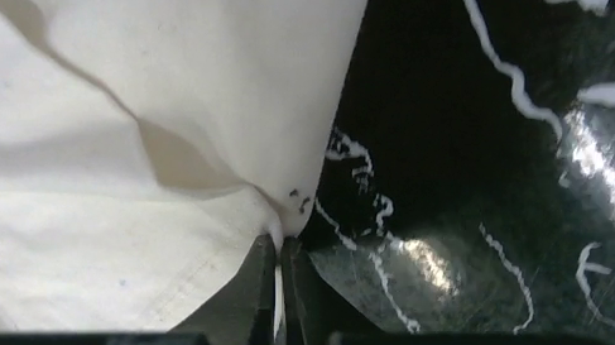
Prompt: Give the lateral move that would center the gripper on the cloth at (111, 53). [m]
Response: 0.045m left

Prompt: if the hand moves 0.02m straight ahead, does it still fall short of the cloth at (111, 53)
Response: yes

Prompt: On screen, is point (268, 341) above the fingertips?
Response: no

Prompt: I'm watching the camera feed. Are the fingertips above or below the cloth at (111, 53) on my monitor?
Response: below

